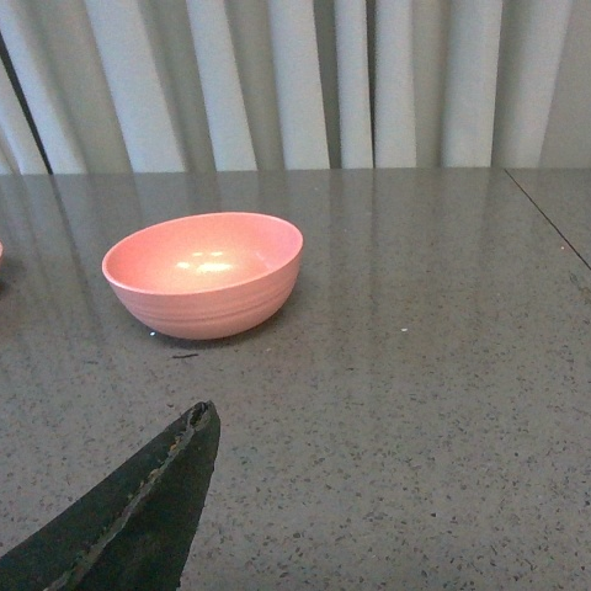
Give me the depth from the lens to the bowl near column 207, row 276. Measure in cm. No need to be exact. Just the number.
40
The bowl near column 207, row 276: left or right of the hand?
left
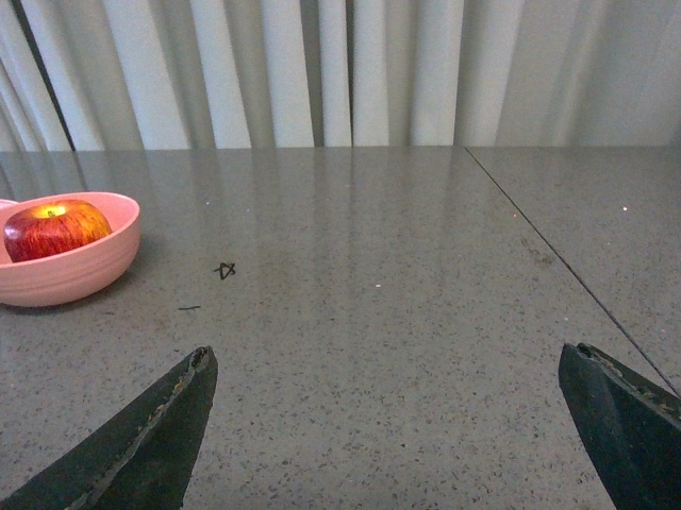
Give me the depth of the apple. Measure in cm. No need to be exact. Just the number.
33
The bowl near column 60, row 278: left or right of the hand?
left
